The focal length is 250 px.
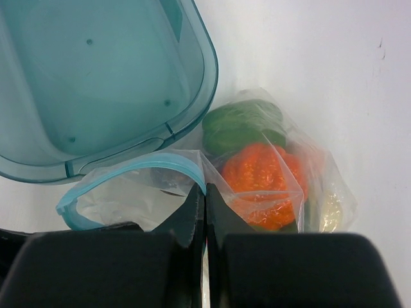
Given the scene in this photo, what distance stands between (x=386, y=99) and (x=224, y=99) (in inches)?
9.28

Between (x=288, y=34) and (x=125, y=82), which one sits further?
(x=288, y=34)

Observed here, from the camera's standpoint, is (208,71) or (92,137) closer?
(208,71)

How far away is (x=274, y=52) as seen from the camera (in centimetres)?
35.6

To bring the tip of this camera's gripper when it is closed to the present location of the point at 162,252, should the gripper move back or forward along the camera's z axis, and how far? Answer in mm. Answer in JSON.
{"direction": "back", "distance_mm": 115}

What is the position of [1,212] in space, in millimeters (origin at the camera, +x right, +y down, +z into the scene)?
(-243, 65, 293)

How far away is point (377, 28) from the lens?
0.376 metres

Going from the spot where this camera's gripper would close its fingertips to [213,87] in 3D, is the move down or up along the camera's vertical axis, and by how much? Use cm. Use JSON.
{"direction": "up", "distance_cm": 8.9}

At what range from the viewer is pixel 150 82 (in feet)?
1.096

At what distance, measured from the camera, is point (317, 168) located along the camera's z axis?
328 mm

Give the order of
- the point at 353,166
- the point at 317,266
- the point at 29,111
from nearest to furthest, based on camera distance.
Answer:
the point at 317,266
the point at 29,111
the point at 353,166

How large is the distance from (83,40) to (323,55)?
13.22 inches

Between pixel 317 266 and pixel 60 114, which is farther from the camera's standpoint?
pixel 60 114

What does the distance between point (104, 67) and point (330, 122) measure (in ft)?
1.029

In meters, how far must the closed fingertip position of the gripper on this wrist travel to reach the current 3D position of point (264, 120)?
0.213

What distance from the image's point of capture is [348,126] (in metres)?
0.347

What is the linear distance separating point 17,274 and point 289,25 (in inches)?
16.44

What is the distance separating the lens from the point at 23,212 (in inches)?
11.62

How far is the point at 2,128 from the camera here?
26.5 cm

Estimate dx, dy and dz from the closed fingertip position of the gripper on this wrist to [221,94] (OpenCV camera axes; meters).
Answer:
(0.020, -0.104, 0.191)

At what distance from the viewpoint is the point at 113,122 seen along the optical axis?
32.2 cm

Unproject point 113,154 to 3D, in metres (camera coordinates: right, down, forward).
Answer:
(-0.088, -0.002, 0.233)

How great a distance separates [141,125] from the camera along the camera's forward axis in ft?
1.064

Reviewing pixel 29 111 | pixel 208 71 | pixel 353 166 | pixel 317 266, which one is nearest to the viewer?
pixel 317 266

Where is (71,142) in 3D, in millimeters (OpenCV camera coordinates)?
(-171, -18, 314)

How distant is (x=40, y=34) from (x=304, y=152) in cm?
38.3
